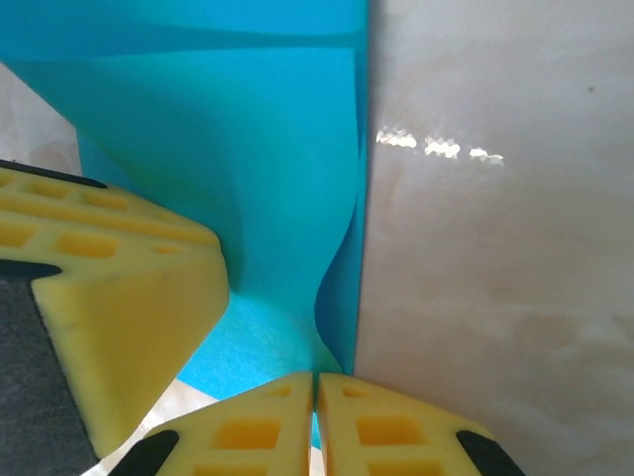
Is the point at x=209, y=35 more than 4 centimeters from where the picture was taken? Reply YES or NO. YES
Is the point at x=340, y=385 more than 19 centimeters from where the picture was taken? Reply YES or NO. NO
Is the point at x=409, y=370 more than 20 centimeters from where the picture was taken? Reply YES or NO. NO
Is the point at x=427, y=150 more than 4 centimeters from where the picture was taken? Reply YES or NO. YES
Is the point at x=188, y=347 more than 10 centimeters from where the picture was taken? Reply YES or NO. NO
